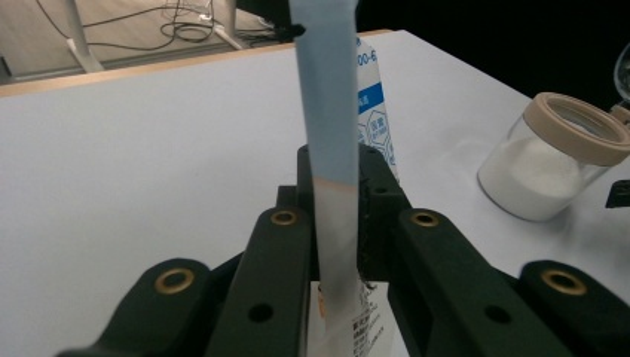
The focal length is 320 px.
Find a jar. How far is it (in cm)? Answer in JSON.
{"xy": [565, 143], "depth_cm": 24.7}
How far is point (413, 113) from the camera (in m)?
0.399
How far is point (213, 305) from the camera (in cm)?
6.0
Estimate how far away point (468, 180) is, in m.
0.326
